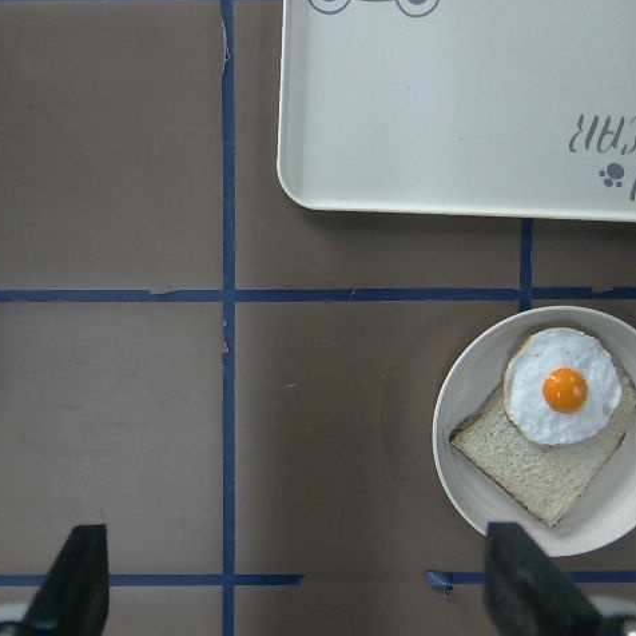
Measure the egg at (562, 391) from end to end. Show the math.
Real size ≈ 9.1 cm
Endpoints: (562, 328), (562, 444)
Apparent size = 444 − 328 = 116 px
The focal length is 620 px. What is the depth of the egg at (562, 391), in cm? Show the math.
Distance from the camera = focal length × real size / apparent size = 620 × 9.1 / 116 = 48.6 cm
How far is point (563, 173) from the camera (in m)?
0.497
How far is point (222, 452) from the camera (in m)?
0.514
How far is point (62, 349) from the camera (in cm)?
50.8
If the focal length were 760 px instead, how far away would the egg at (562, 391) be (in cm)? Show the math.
Distance from the camera = focal length × real size / apparent size = 760 × 9.1 / 116 = 59.6 cm
